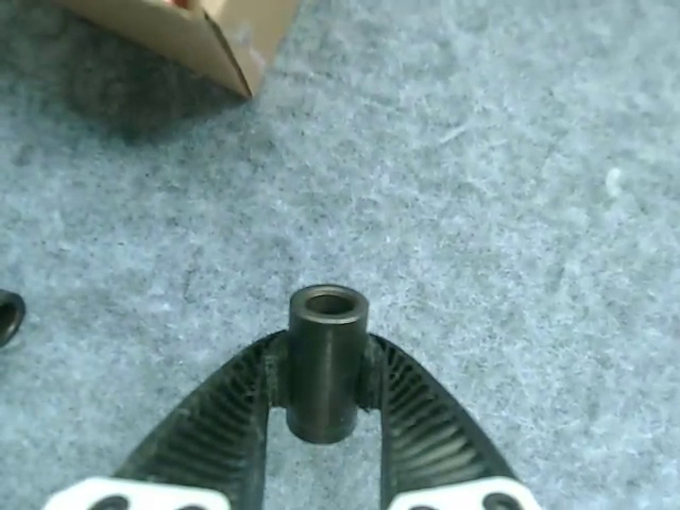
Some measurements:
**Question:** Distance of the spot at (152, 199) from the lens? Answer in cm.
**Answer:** 15.0

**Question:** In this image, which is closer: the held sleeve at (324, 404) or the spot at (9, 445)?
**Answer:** held sleeve at (324, 404)

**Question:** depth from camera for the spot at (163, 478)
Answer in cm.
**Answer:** 7.6

